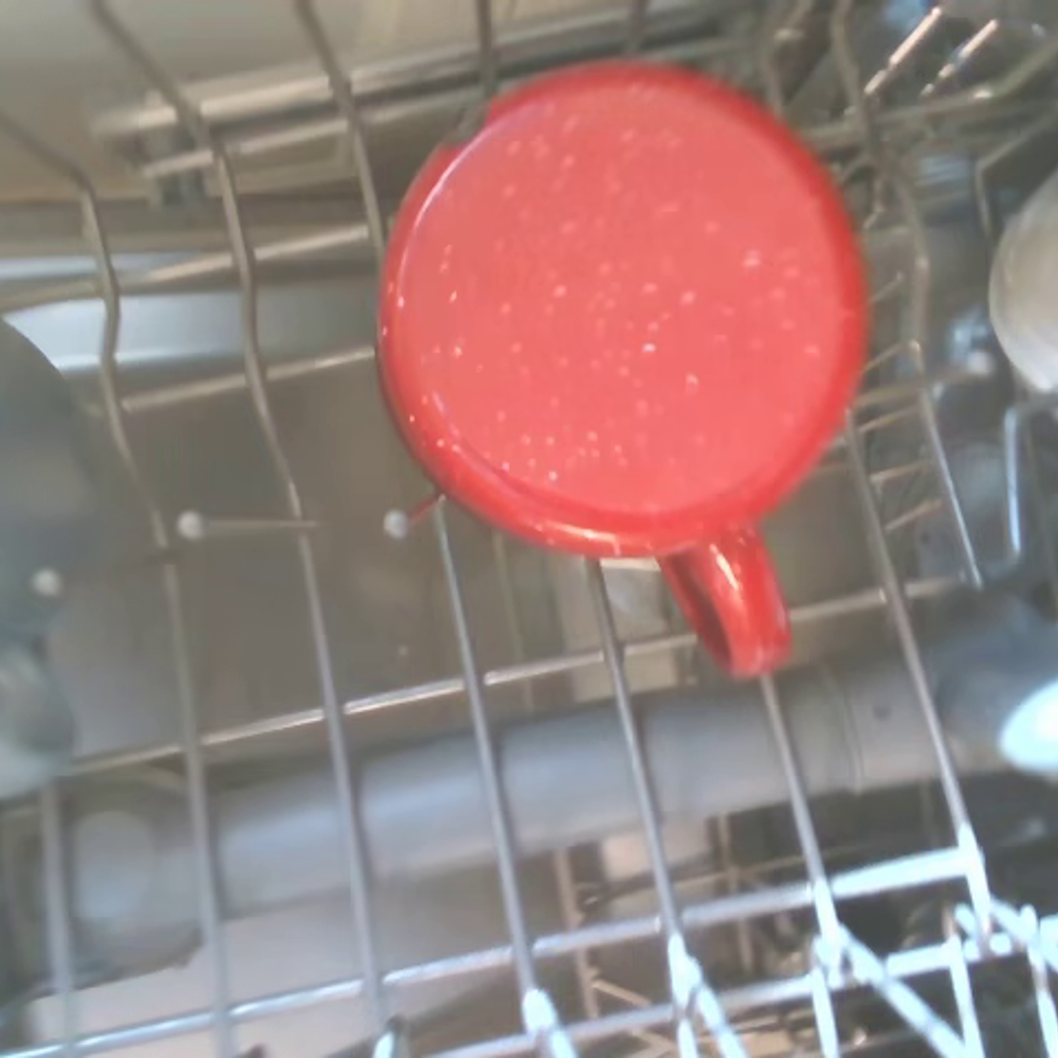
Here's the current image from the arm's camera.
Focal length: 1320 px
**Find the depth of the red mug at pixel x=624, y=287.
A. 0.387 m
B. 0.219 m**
B

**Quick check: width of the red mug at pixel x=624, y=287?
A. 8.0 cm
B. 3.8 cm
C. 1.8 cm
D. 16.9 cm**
A

